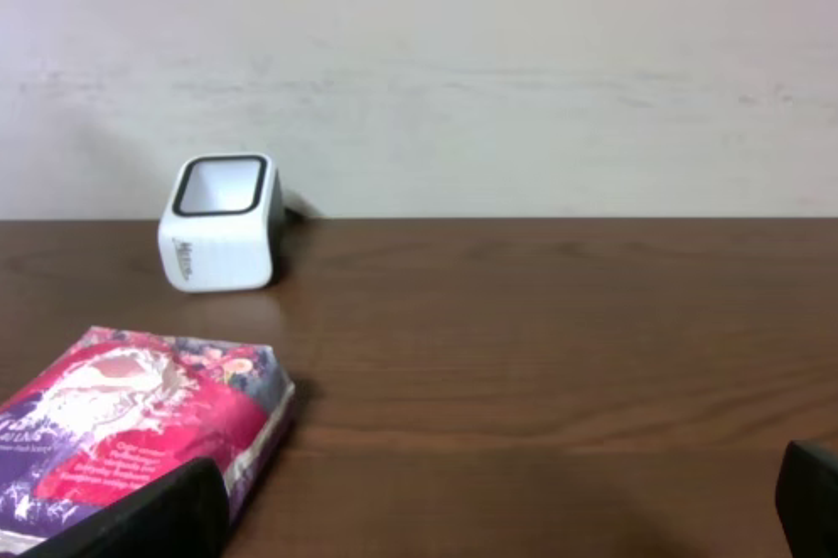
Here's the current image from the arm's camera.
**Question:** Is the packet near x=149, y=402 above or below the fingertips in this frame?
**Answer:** above

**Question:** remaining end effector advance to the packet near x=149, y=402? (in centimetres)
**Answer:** 14.3 cm

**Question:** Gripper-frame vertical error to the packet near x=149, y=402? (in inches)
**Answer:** down 3.2 in

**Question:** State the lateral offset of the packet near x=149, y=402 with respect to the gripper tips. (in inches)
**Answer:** left 6.5 in

